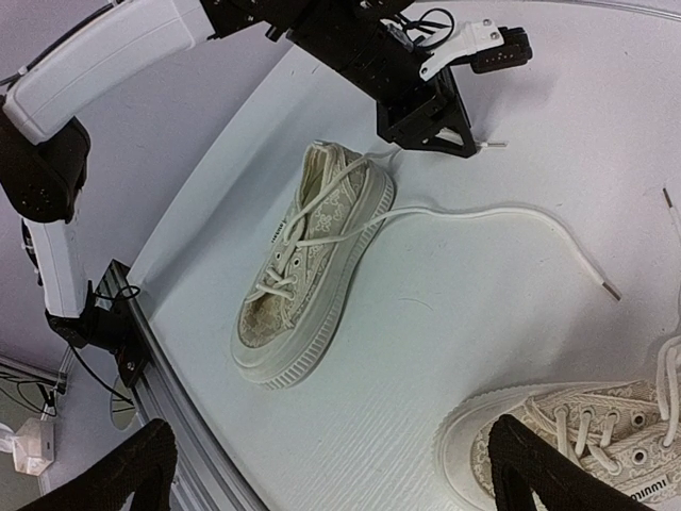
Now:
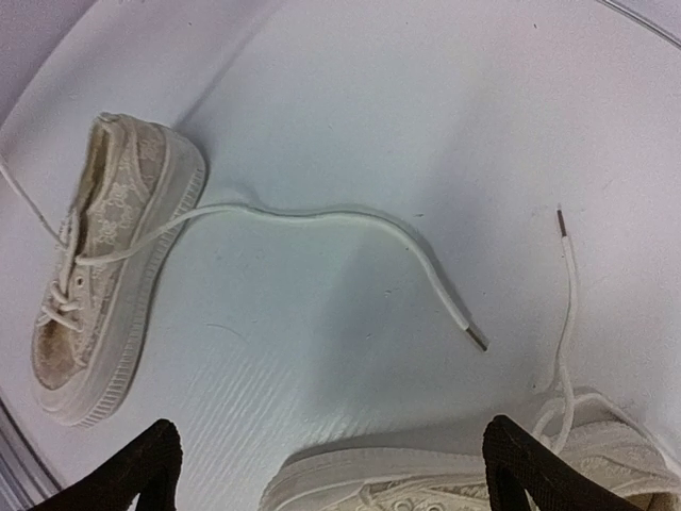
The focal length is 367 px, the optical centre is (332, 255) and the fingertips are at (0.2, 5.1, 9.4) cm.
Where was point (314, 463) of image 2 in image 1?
[485, 394]
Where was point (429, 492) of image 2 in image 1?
[582, 396]
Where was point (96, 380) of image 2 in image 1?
[299, 340]
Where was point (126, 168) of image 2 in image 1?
[338, 178]
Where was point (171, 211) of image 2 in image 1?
[371, 214]
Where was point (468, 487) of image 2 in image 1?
[613, 388]
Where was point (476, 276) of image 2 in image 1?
[606, 244]
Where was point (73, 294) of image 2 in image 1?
[289, 272]
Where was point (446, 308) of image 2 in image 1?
[586, 270]
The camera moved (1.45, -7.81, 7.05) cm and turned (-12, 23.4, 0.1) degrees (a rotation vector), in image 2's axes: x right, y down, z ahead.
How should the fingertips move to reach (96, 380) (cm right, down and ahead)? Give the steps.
Same point in image 1: (299, 340)
Lens distortion: too large to triangulate
Depth by eye ≈ 21.2 cm
Right of the camera ≈ -16.7 cm
Down from the camera ≈ 8.8 cm
From the fingertips = (right, down, depth) - fingertips = (-16.7, 8.8, 21.2) - (0.2, 5.1, 9.4) = (-16.9, 3.7, 11.8) cm
Between the fingers? no
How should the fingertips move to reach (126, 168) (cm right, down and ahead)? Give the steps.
Same point in image 1: (338, 178)
Lens distortion: too large to triangulate
Depth by eye ≈ 21.2 cm
Right of the camera ≈ -13.6 cm
Down from the camera ≈ -5.7 cm
From the fingertips = (right, down, depth) - fingertips = (-13.6, -5.7, 21.2) - (0.2, 5.1, 9.4) = (-13.8, -10.8, 11.8) cm
Between the fingers? no
